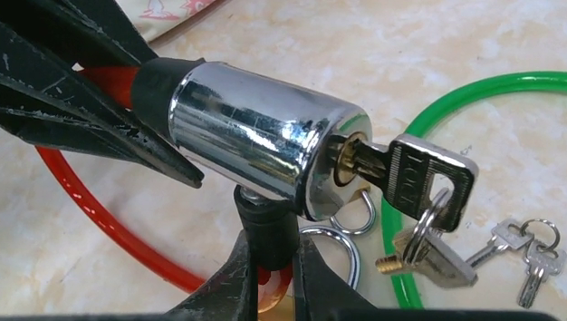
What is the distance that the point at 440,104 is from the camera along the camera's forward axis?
28.1 cm

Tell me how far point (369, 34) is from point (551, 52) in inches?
5.79

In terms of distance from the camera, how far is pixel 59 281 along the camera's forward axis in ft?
0.88

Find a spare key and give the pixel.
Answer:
[422,256]

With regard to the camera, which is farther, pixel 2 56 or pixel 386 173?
pixel 2 56

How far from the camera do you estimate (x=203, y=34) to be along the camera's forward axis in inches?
16.74

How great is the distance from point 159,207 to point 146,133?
178 mm

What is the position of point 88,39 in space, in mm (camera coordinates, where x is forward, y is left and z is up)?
(124, 60, 37)

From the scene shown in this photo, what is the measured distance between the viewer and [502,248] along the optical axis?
0.704ft

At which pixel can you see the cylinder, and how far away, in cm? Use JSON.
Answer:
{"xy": [264, 137], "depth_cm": 7.6}

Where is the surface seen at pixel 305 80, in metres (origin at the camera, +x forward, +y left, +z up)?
(0.344, -0.020, 0.069)

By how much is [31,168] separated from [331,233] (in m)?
0.28

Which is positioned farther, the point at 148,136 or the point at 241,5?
the point at 241,5

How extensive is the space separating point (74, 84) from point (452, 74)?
11.04 inches

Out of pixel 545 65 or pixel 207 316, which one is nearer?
pixel 207 316

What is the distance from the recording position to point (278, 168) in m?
0.07

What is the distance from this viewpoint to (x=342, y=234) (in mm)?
237

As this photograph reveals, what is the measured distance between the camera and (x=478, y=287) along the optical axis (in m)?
0.21

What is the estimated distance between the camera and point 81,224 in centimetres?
29.7
